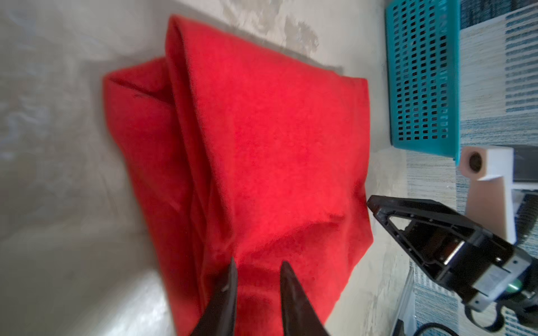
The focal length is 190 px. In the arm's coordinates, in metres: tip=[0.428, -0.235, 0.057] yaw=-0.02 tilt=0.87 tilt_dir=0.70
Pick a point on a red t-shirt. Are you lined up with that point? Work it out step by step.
Red t-shirt: at (262, 139)
Where the gripper would land, going straight down: (236, 259)
Error right in the picture ≈ 0.013 m
Error up in the picture ≈ 0.064 m
Picture right, in the arm's axes = (cos(yaw), sin(yaw)) = (cos(-0.02), sin(-0.02)) = (1.000, -0.020)
Picture up, in the arm's axes = (-sin(yaw), cos(yaw)) = (0.020, 1.000)
Move = error right × picture right + error up × picture up = 0.013 × (1.000, -0.020) + 0.064 × (0.020, 1.000) = (0.014, 0.064) m
New position = tip + move = (0.428, -0.235) + (0.014, 0.064) = (0.442, -0.171) m
Distance to move = √(0.014² + 0.064²) = 0.066 m
Lined up (within 0.02 m)? 0.066 ≥ 0.02, so no
